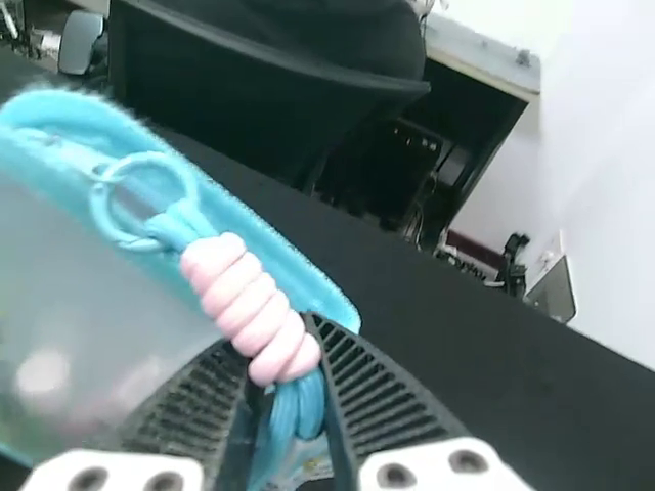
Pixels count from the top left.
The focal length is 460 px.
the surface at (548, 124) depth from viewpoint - 143.8 centimeters
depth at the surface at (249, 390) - 10.0 centimeters
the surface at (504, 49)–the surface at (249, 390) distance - 174.9 centimeters
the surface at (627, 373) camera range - 44.7 centimeters
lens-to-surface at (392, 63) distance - 72.2 centimeters
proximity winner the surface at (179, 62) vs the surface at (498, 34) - The surface at (179, 62)
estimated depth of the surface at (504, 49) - 158.2 centimeters
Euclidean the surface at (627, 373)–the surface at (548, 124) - 117.5 centimeters
